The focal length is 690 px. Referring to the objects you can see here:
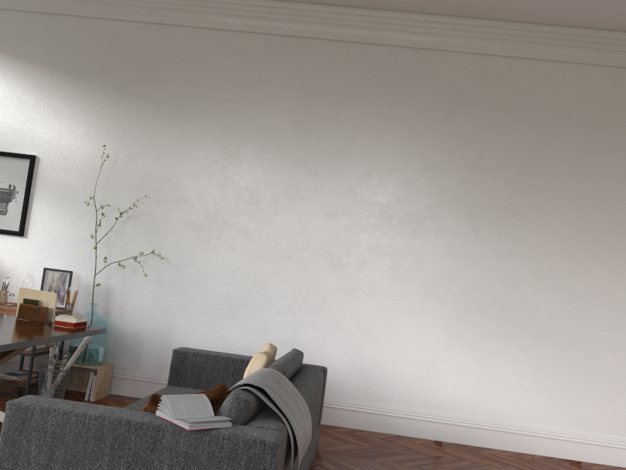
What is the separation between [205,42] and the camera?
22.3 ft

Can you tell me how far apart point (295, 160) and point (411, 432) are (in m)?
2.77

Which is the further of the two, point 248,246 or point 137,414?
point 248,246

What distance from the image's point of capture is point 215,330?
6.59 metres

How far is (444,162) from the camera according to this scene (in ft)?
21.3

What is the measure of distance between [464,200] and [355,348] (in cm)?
173

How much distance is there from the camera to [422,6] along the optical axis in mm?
6430

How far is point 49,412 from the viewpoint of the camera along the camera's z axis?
121 inches

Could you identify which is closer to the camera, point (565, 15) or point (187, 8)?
point (565, 15)

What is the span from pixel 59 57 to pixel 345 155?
3.05 m

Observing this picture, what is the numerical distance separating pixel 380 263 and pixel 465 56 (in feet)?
7.06

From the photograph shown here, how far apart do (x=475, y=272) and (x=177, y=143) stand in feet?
10.3

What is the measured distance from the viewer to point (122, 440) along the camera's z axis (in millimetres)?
3019

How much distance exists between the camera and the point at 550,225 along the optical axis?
634cm

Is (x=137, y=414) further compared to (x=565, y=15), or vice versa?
(x=565, y=15)

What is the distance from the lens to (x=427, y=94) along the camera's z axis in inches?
258

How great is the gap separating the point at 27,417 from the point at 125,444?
1.51 ft

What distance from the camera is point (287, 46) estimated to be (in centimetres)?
672

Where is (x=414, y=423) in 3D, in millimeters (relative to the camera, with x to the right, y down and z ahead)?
(936, 1735, 6329)

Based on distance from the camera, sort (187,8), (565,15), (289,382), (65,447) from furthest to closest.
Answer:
(187,8), (565,15), (289,382), (65,447)

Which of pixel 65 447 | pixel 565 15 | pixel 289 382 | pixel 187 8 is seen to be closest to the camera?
pixel 65 447

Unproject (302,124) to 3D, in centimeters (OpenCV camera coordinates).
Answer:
(-10, -107, 665)

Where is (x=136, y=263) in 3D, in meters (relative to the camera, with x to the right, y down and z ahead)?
(-1.71, 0.28, 6.72)
